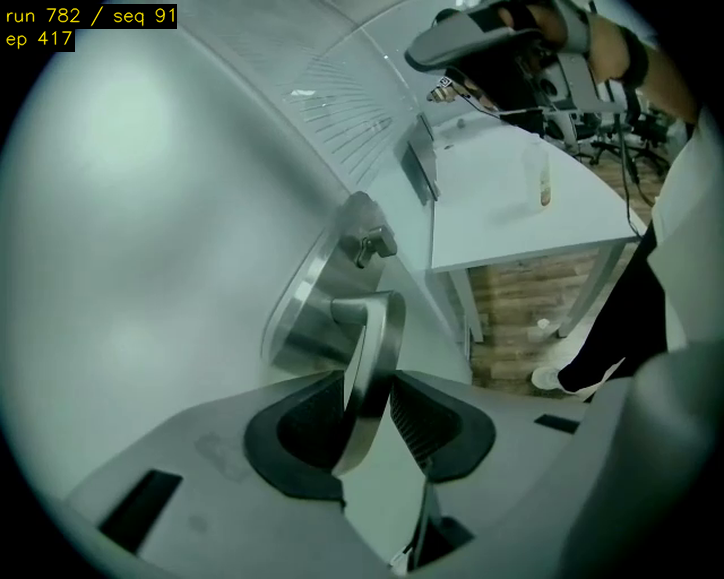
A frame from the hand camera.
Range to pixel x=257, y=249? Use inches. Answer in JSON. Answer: {"value_in": 5.3}
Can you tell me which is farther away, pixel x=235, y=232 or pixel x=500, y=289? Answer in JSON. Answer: {"value": "pixel x=500, y=289"}
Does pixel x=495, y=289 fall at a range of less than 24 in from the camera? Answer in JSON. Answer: {"value": false}
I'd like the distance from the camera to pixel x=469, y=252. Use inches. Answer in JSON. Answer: {"value_in": 15.0}
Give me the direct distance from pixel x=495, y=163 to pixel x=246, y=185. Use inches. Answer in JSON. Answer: {"value_in": 34.1}
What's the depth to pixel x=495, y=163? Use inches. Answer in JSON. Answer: {"value_in": 20.0}
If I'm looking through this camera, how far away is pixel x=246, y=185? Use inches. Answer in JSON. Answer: {"value_in": 5.0}
